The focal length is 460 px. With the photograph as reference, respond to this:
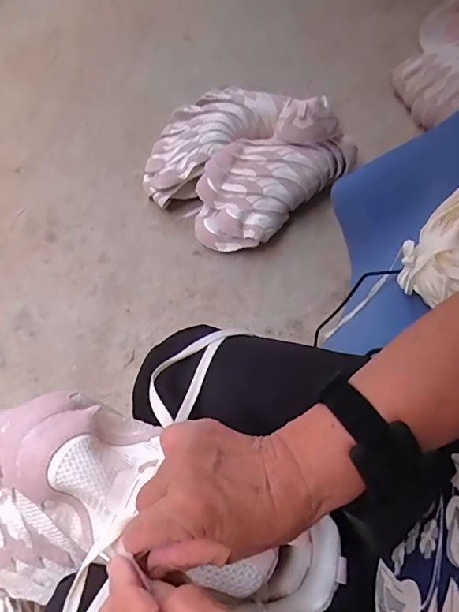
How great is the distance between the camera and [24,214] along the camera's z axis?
3.537 feet

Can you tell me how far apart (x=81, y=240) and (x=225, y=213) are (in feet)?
1.10

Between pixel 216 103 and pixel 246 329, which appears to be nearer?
pixel 246 329

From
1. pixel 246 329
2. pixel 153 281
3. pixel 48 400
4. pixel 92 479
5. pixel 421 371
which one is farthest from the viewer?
pixel 153 281

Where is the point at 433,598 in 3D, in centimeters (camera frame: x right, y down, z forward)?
(11.8, 17.0, 26.6)

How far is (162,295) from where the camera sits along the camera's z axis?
935 mm

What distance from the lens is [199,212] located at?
1003 mm

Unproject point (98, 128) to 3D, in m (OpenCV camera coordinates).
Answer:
(-0.348, -0.469, 1.211)

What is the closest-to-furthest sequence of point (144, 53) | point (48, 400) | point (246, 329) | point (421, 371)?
point (421, 371), point (48, 400), point (246, 329), point (144, 53)

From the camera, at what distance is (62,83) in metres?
1.30

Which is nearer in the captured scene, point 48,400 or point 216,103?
point 48,400

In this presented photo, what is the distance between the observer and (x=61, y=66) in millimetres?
1327

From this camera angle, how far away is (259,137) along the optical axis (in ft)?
3.41

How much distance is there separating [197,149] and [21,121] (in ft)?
1.98

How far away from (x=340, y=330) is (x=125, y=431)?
0.53 meters

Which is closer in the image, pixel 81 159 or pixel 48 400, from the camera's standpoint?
pixel 48 400

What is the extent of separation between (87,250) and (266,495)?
857 mm

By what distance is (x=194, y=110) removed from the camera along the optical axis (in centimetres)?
106.2

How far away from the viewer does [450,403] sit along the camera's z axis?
25.9 centimetres

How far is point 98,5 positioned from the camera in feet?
4.27

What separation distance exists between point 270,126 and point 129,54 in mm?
548

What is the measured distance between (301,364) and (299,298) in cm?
55.1

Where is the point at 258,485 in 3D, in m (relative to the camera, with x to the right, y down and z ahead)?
(0.016, 0.097, 0.247)
